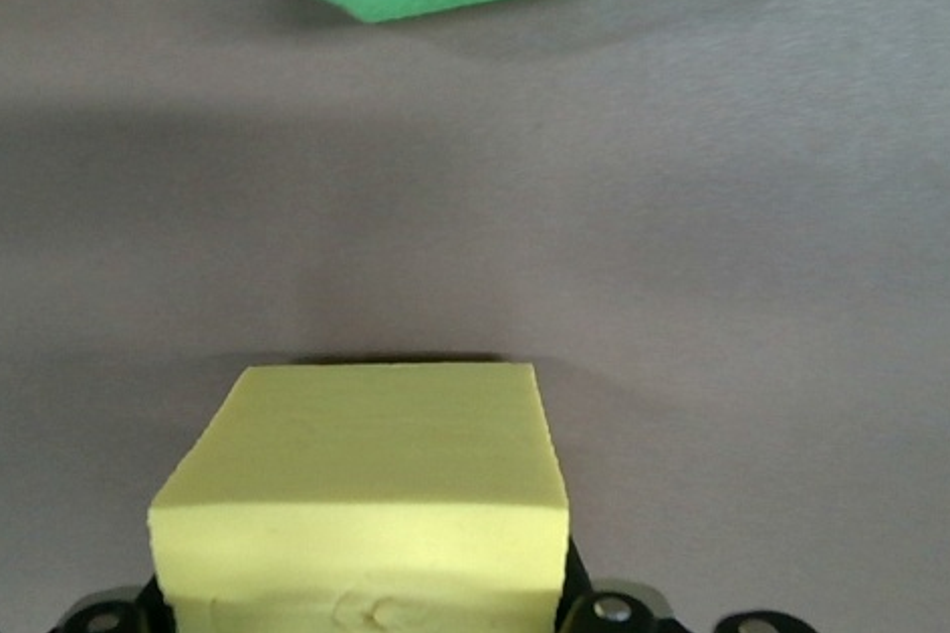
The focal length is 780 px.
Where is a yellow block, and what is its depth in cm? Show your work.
Location: (358, 535)
Edge pixels: (152, 547), (565, 547)
Size in pixels = 565 - 152 = 413 px
Real size ≈ 5.9 cm
Distance = focal length × real size / size in pixels = 780 × 5.9 / 413 = 11.1 cm
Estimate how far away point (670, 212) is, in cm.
17.2
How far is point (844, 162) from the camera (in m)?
0.168
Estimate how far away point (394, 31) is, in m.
0.167
